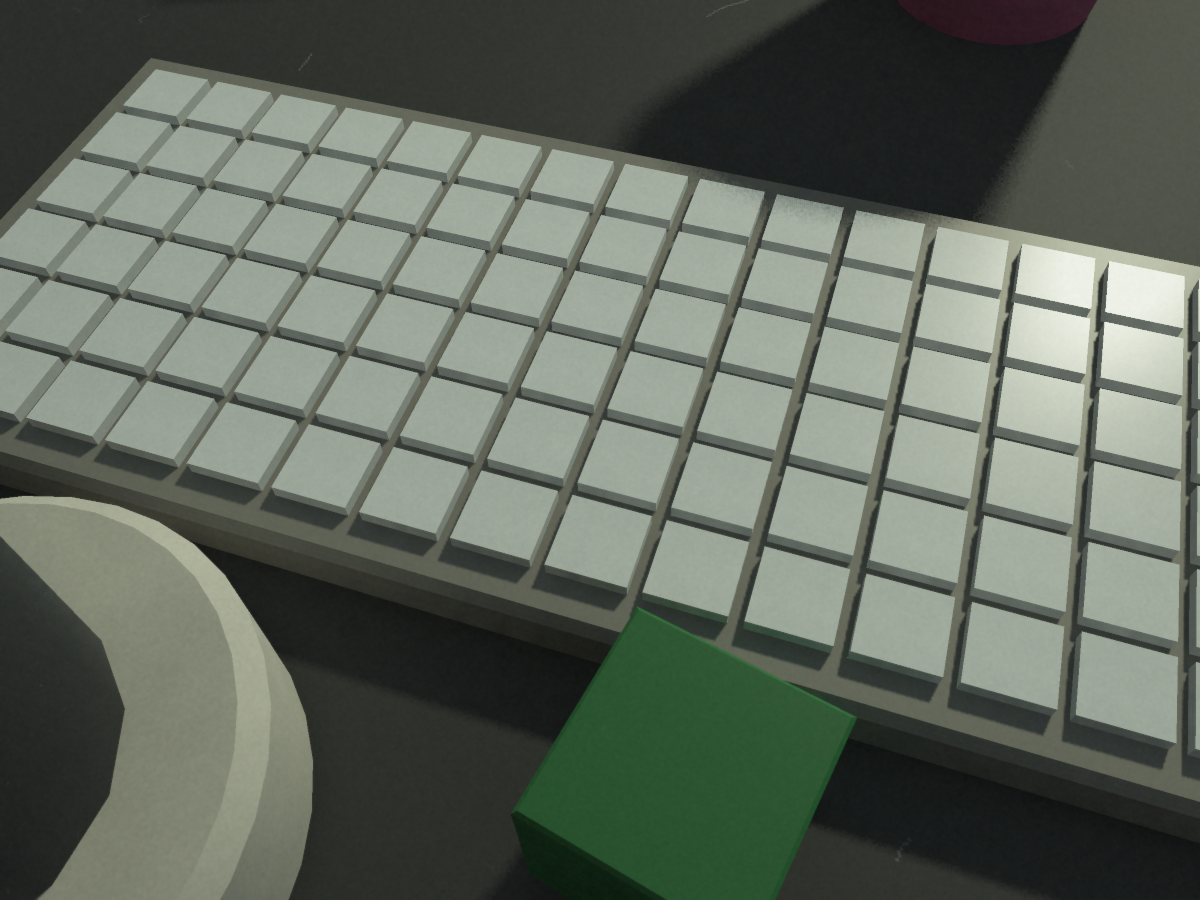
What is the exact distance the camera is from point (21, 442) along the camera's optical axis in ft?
0.711

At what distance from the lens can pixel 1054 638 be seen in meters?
0.184

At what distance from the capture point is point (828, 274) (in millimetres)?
239

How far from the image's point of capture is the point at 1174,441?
8.17 inches

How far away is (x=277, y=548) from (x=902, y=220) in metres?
0.157

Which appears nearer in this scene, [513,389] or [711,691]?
[711,691]

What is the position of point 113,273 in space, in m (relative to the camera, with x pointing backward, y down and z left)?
(-0.240, -0.040, 0.111)

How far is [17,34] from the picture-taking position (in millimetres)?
323

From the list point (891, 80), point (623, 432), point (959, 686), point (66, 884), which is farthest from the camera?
point (891, 80)

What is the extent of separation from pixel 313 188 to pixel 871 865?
193mm

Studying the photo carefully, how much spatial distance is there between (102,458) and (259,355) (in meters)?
0.038

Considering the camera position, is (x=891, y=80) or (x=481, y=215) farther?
(x=891, y=80)

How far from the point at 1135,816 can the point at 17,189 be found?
300 millimetres

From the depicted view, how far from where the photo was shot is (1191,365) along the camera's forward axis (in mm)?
222

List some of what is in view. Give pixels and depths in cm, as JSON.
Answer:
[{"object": "keyboard", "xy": [636, 413], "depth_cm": 21.4}]

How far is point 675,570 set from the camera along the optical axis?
193mm

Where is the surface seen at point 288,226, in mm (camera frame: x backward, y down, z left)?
(-248, -53, 74)

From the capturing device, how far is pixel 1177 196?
0.892 feet
